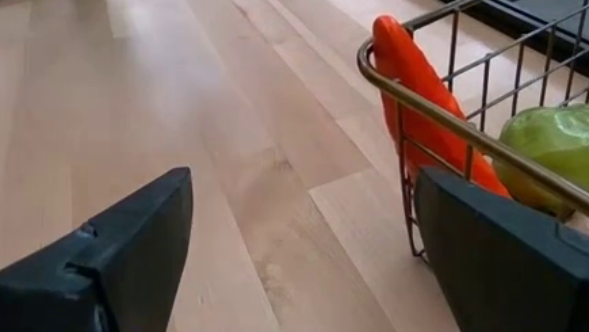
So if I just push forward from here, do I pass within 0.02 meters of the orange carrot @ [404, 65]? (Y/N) N
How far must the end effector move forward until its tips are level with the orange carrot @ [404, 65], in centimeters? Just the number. 5.4
